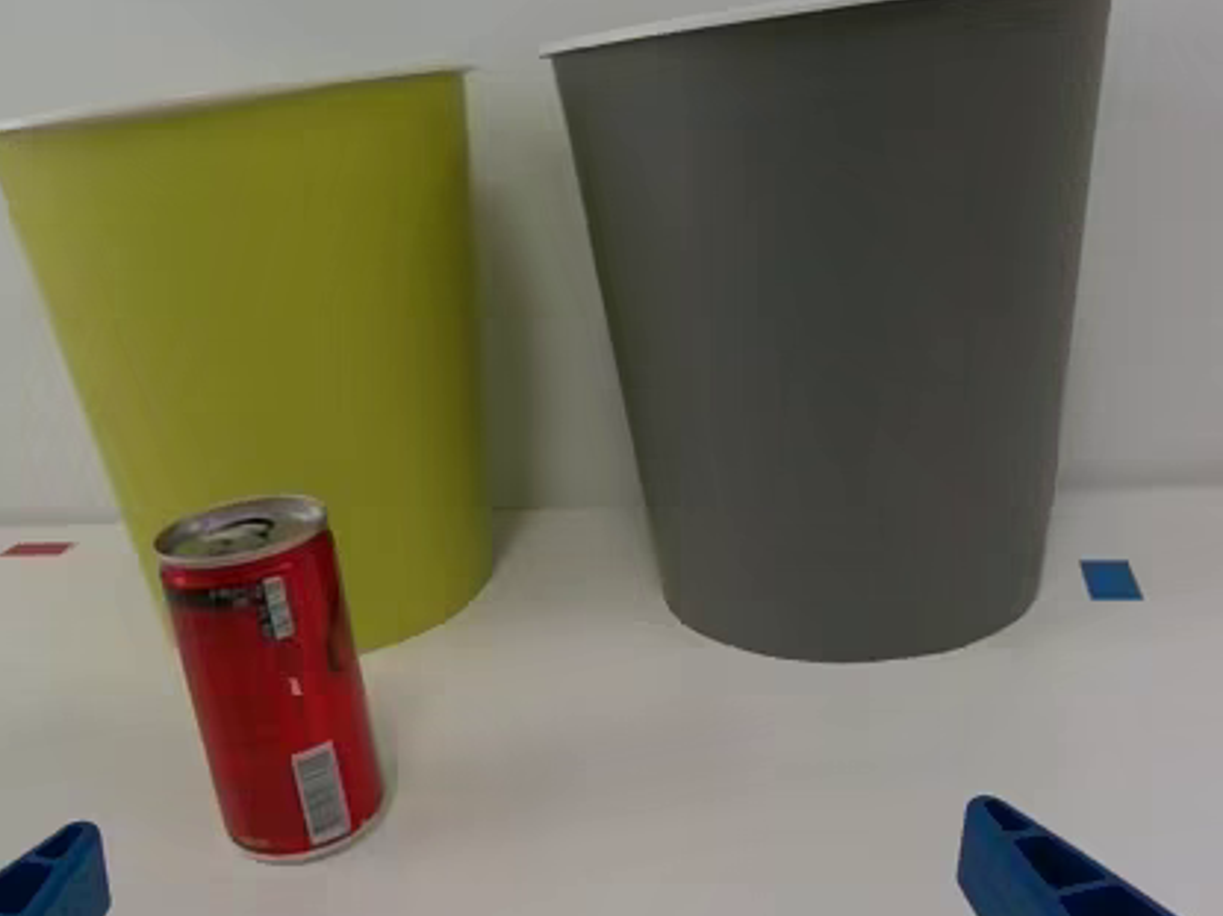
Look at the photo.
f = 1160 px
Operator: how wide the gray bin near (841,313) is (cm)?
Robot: About 16.3 centimeters, judging by the image.
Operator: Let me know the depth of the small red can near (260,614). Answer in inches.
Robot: 12.9 inches from the camera.
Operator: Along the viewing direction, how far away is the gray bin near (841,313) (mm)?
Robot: It's roughly 380 millimeters from the lens.
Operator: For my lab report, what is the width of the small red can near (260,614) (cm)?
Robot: It's about 4.8 centimeters across.
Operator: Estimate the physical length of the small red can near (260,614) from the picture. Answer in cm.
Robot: Around 11.1 centimeters long.
